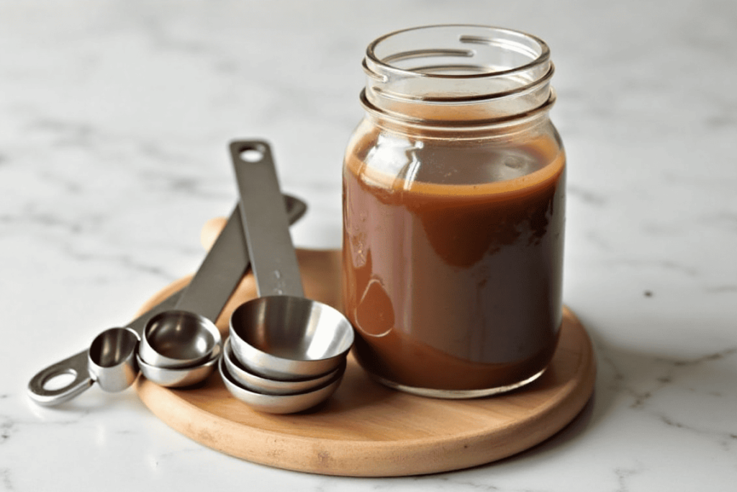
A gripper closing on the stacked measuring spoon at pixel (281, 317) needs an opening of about 3.8 centimeters.
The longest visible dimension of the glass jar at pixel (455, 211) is 13.0 centimeters.
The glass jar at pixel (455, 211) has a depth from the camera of 51.6 centimeters.
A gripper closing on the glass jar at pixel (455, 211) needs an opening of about 7.8 centimeters.
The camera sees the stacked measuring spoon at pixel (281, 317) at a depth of 56.8 centimeters.
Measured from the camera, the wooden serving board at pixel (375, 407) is 54.5 centimeters away.
